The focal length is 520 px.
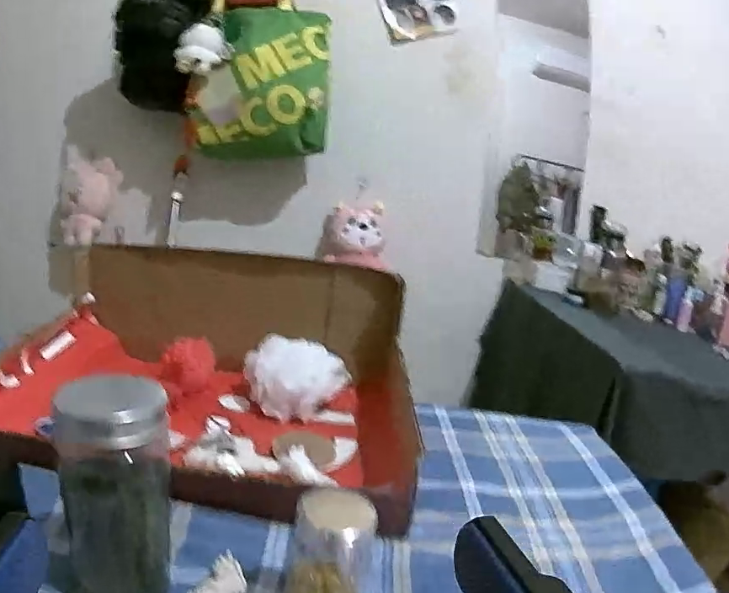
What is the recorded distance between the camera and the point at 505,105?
1.355 meters

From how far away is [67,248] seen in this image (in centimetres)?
137.9

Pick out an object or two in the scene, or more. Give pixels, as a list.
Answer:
- box (400, 343)

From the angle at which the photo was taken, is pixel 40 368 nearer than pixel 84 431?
No

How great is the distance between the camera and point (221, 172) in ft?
4.465

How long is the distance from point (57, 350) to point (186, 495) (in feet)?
0.863

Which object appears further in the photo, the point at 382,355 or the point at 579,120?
the point at 579,120

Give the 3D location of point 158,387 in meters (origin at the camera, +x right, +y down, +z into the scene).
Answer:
(-0.100, 0.043, 0.237)

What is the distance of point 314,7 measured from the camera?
127.3cm

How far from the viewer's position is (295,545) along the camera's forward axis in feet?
0.788

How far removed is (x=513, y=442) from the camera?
1.719ft

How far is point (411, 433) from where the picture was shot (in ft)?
1.216

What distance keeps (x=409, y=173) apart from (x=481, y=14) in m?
0.526

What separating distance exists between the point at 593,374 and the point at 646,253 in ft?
2.450

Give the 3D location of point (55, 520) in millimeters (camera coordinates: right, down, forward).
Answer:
(-204, 149, 281)

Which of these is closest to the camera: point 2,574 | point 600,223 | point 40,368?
point 2,574

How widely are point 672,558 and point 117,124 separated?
60.24 inches

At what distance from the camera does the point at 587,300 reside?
49.42 inches
